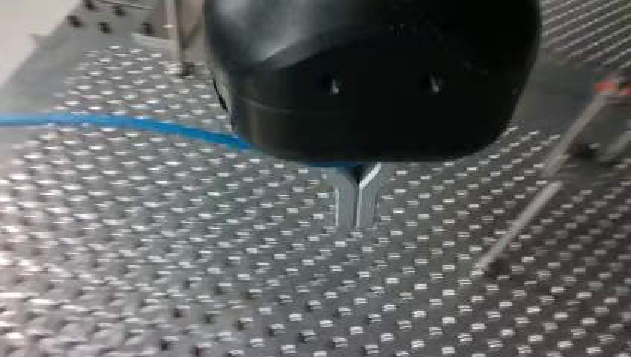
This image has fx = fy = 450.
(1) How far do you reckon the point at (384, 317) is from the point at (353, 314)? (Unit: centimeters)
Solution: Just about 2.1 cm.
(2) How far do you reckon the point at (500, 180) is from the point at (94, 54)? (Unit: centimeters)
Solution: Just about 38.1 cm.
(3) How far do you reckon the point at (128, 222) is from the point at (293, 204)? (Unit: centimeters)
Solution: Just about 11.7 cm.
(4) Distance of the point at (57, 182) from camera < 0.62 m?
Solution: Yes.
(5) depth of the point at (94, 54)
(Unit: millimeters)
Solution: Approximately 420 mm.
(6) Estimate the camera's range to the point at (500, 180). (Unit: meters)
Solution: It's roughly 0.381 m from the lens.
